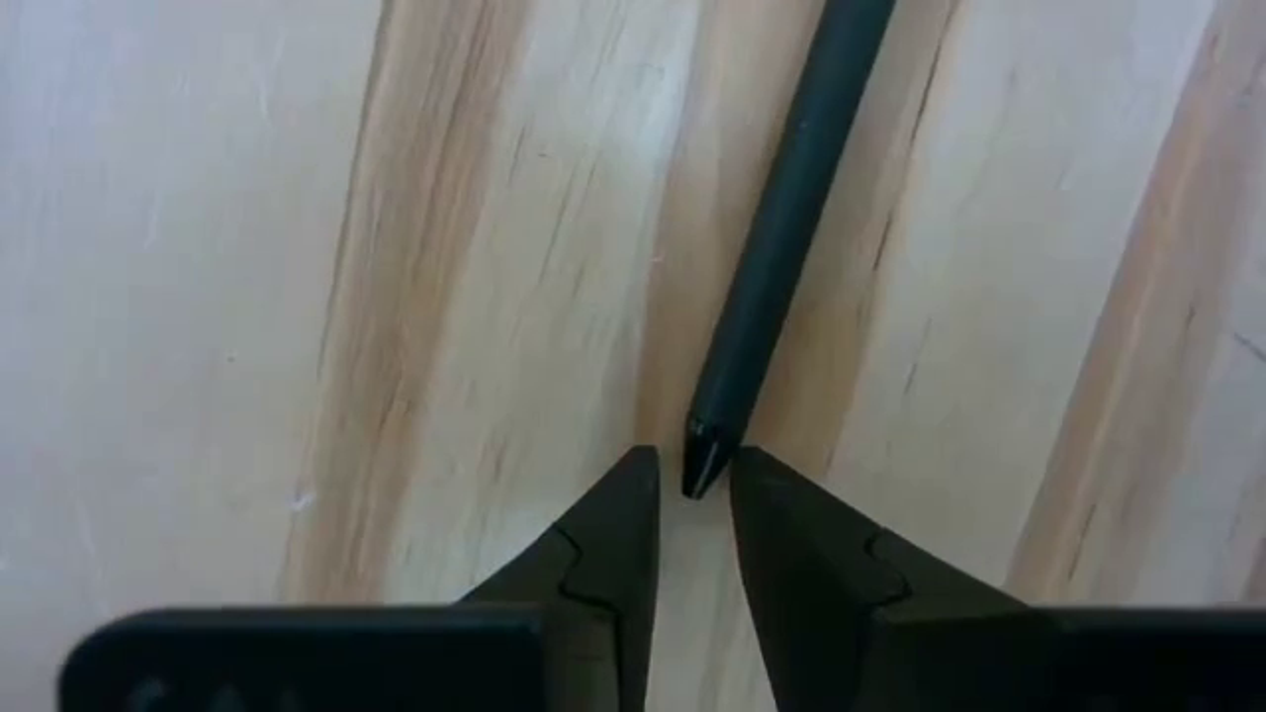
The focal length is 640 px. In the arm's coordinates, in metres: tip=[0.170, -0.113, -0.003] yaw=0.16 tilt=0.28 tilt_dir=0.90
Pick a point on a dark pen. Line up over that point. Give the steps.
Dark pen: pixel (798, 186)
Where the gripper would land: (697, 473)
Offset right in the image ≈ 0.013 m
Offset up in the image ≈ 0.047 m
Image right, in the arm's axes = (cos(yaw), sin(yaw)) = (cos(0.16), sin(0.16)) = (0.987, 0.159)
Image up, in the arm's axes = (-sin(yaw), cos(yaw)) = (-0.159, 0.987)
Move = offset right × image right + offset up × image up = 0.013 × (0.987, 0.159) + 0.047 × (-0.159, 0.987) = (0.005, 0.048) m
New position = tip + move = (0.170, -0.113) + (0.005, 0.048) = (0.175, -0.065) m
Distance to move = √(0.005² + 0.048²) = 0.048 m
Lined up to begin with (within 0.02 m)? 0.048 ≥ 0.02, so no
